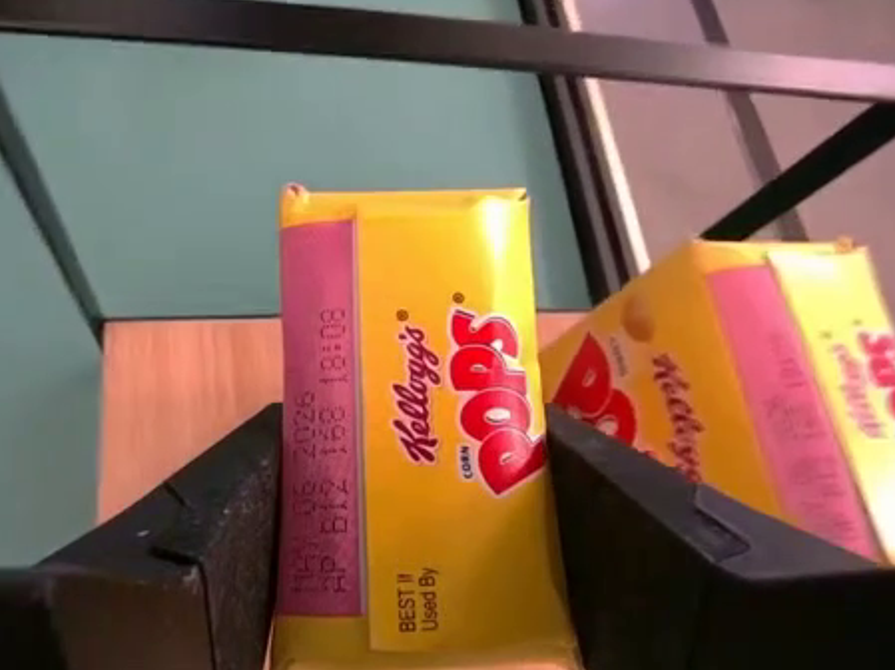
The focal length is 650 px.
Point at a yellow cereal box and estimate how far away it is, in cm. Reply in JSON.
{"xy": [421, 587], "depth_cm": 8.1}
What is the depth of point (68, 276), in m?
0.184
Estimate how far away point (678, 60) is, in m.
0.131
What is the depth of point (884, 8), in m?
1.844
